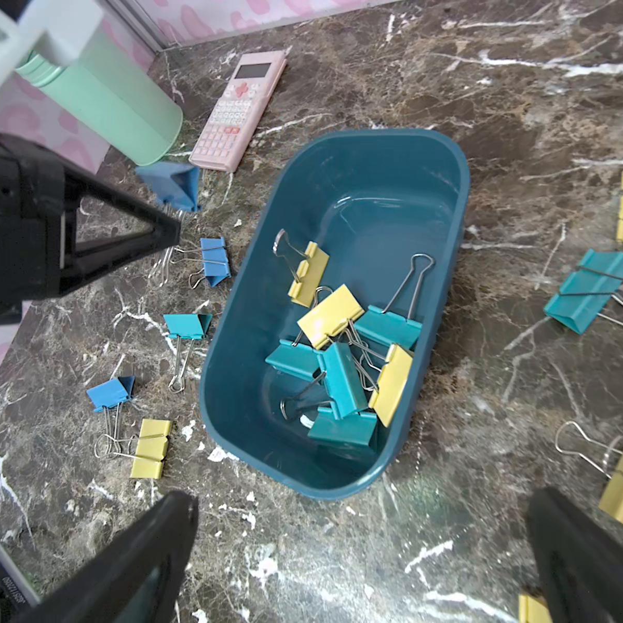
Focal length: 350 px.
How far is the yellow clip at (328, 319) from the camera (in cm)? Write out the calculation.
True size ≈ 5.0 cm
Edge pixels: (307, 336), (355, 299)
Size in the image = √((355 - 307)² + (336 - 299)²) = 61 px
Depth = focal length × true size / size in the image = 350 × 5.0 / 61 = 28.7 cm
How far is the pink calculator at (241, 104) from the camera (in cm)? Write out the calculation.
True size ≈ 16.5 cm
Edge pixels: (210, 168), (268, 52)
Size in the image = √((268 - 210)² + (168 - 52)²) = 130 px
Depth = focal length × true size / size in the image = 350 × 16.5 / 130 = 44.4 cm
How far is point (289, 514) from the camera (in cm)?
27.9
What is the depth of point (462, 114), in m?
0.325
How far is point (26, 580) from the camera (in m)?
0.374
